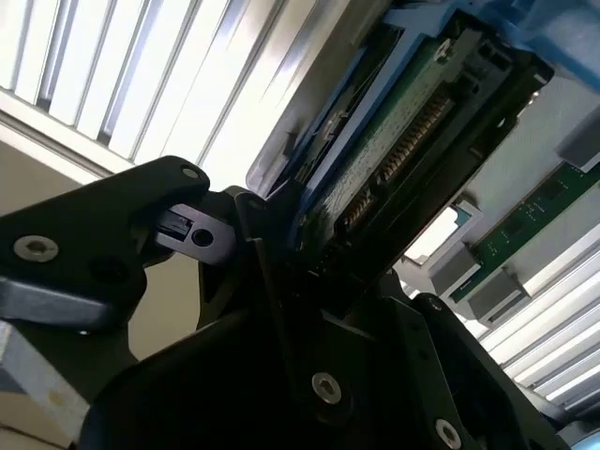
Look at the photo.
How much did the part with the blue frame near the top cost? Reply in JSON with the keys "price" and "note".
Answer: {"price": null, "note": "The photo can't show what it cost."}
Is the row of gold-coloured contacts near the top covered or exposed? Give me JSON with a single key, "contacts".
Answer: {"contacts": "exposed"}
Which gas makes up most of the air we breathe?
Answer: Nitrogen
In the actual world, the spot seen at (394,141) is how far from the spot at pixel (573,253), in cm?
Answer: 23.8
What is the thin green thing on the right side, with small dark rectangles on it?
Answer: It looks like a circuit board.
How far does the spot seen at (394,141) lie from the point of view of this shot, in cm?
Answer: 9.3
